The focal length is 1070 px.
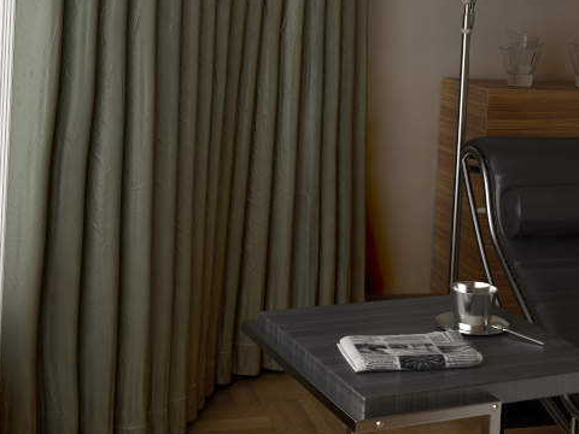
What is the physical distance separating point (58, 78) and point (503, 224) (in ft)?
3.92

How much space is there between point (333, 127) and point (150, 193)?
942 millimetres

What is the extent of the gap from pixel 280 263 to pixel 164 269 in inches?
25.9

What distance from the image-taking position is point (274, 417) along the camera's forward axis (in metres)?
3.10

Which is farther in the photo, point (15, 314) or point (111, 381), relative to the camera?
point (111, 381)

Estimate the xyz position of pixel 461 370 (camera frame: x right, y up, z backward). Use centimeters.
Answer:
(31, -27, -195)

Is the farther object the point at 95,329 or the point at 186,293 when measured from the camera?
the point at 186,293

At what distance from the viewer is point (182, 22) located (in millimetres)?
2702

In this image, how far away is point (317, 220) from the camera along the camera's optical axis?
11.2 feet

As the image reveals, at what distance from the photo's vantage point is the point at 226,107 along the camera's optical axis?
3012 millimetres

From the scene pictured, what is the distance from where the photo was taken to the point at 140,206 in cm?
262

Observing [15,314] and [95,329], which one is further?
[95,329]

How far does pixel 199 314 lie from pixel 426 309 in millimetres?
841

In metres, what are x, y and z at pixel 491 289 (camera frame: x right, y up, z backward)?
(0.41, -0.15, -2.21)

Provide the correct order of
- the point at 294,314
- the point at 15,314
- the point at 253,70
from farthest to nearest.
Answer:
1. the point at 253,70
2. the point at 15,314
3. the point at 294,314

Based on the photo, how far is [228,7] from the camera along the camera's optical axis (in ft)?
9.41

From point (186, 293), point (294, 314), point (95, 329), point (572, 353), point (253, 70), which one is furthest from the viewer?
point (253, 70)

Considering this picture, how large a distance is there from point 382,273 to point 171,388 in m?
1.27

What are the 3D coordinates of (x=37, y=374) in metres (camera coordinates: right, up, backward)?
(-0.56, -0.35, -2.57)

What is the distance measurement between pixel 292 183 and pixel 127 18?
936 millimetres

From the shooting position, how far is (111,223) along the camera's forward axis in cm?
255

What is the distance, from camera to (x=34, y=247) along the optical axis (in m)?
2.40

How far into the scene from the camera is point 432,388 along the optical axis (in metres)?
1.86
